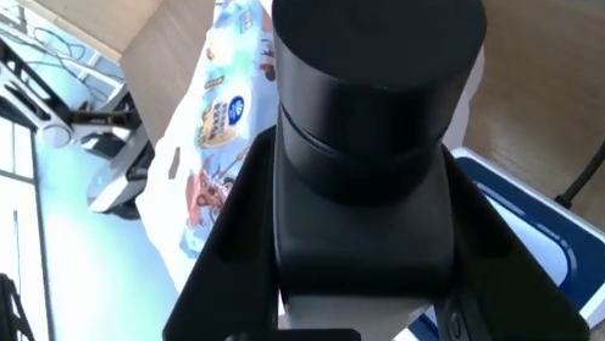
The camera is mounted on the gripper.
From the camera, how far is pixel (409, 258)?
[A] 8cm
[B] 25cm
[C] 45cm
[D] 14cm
A
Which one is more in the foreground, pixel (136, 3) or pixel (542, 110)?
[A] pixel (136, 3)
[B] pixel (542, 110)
B
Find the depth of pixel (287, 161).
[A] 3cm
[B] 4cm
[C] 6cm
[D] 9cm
D
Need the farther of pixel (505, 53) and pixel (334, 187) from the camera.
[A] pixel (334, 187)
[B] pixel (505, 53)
B
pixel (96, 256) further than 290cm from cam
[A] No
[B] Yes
A
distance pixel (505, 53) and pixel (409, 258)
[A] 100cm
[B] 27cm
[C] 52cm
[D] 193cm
B
